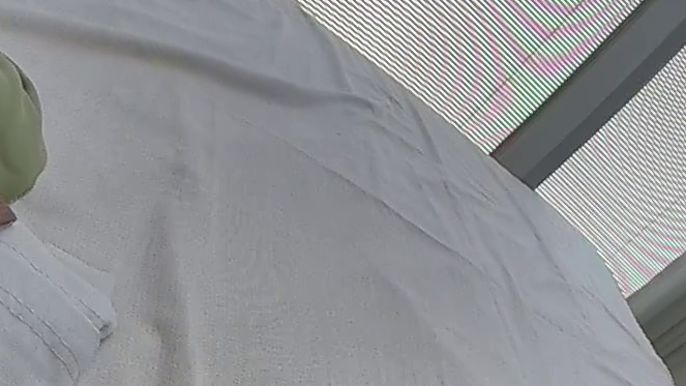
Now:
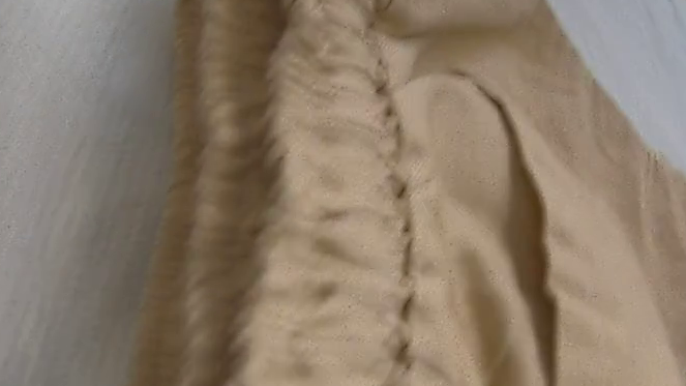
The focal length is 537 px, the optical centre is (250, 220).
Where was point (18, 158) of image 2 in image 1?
out of view
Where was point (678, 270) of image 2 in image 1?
out of view
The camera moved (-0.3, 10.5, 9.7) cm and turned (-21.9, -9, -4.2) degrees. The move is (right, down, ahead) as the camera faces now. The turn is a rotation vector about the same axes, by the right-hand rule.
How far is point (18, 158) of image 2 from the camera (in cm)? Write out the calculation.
In image 1: out of view, so can't triangulate
Depth: about 9.8 cm
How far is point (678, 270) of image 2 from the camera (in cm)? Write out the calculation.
In image 1: out of view, so can't triangulate
Depth: about 23.1 cm
